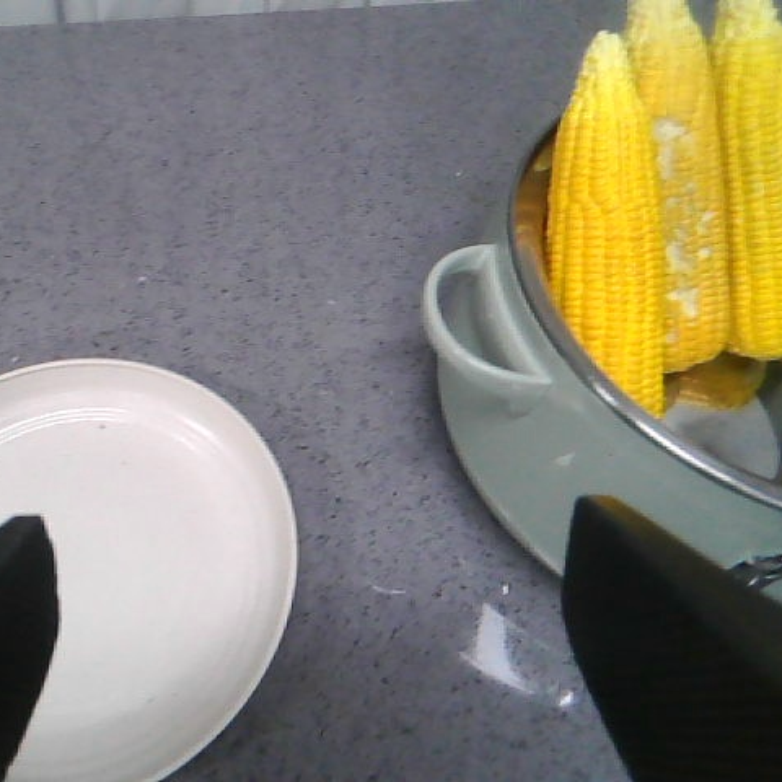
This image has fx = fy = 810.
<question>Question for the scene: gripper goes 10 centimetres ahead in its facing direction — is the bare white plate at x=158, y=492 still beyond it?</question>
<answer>yes</answer>
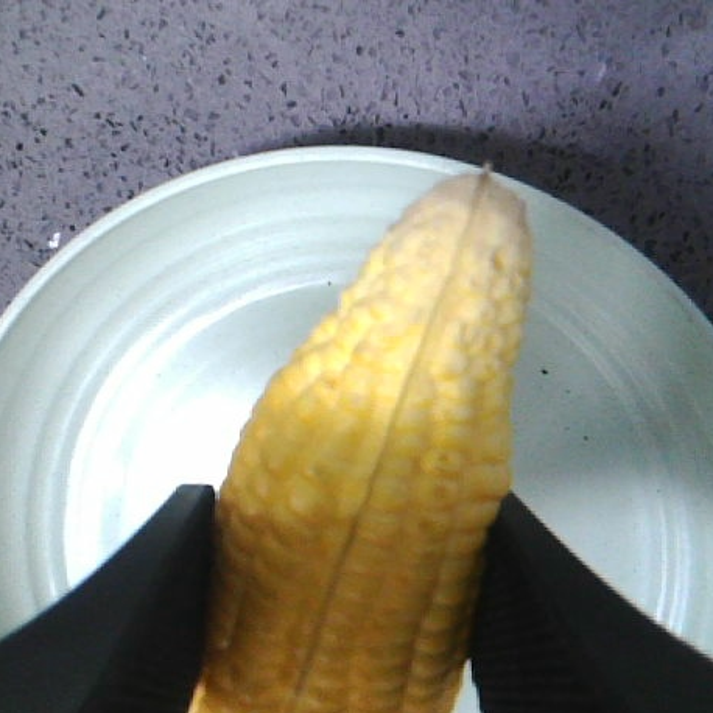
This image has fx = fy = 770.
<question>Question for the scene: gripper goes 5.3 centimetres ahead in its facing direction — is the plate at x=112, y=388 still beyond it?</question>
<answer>yes</answer>
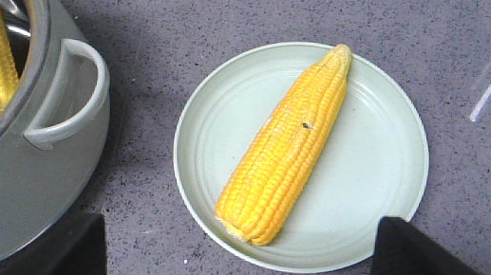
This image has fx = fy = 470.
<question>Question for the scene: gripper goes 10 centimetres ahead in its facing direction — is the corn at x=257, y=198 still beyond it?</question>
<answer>yes</answer>
